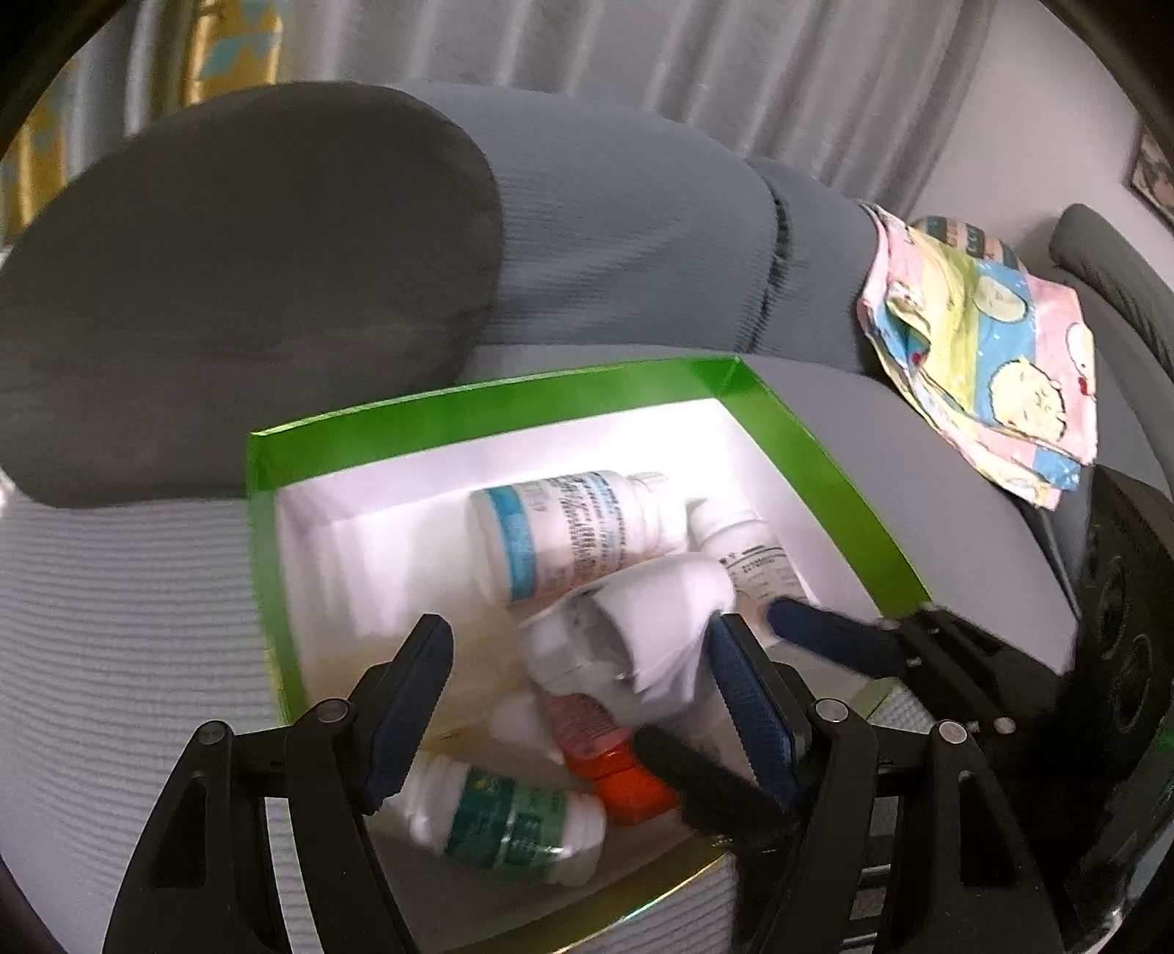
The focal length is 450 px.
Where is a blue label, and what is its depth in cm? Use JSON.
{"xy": [507, 505], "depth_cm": 17.8}
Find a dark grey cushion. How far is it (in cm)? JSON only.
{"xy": [283, 253], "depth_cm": 15.6}
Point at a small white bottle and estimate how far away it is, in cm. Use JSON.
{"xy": [483, 820], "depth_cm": 11.6}
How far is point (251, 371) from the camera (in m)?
0.159
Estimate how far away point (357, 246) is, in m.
0.166
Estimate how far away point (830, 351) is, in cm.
49.0
